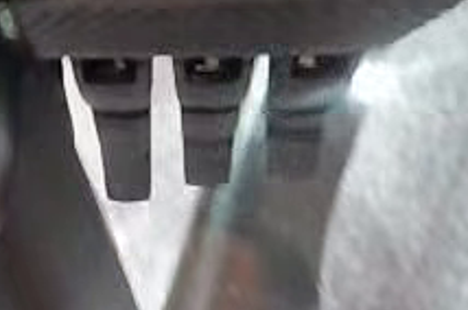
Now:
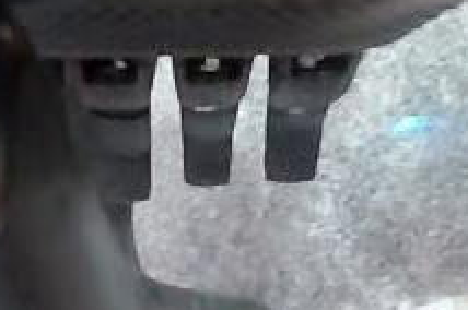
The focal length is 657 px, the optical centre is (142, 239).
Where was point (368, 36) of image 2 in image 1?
on the gripper
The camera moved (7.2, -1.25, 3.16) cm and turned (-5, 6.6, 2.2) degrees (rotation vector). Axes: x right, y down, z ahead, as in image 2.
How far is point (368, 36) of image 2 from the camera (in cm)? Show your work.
In image 1: it moves with the camera, so can't triangulate
Depth ≈ 6.9 cm
